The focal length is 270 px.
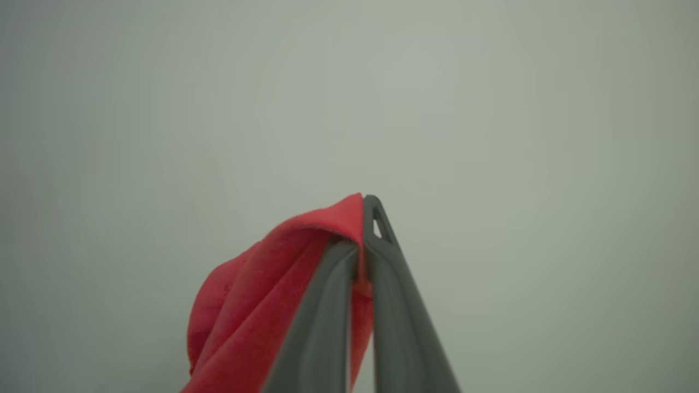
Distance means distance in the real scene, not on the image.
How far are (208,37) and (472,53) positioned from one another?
1.466 ft

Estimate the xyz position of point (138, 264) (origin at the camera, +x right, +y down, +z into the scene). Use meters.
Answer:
(-0.375, 0.128, 0.474)

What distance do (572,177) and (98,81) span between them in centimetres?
81.8

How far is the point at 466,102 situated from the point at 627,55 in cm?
27.0

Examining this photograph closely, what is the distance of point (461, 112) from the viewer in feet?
1.468

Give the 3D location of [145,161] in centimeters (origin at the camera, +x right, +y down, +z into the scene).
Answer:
(-35.5, -5.5, 46.5)

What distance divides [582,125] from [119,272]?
0.833 metres

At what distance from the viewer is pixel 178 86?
460mm

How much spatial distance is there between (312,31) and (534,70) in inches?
14.76

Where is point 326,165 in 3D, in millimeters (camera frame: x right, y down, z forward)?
(-38, -48, 470)

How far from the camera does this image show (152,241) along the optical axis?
0.472 meters

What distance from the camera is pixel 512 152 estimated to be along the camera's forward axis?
440 millimetres

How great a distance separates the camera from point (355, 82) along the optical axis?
466 mm

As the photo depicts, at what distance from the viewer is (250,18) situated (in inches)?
18.17

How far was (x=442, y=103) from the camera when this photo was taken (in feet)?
1.480

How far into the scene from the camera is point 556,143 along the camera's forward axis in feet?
1.424

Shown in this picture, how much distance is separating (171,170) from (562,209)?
26.05 inches

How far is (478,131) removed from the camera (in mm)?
446
